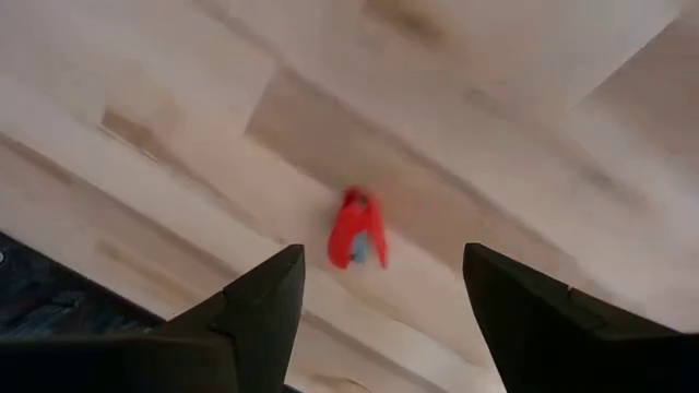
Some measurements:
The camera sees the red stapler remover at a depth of 17 centimetres.
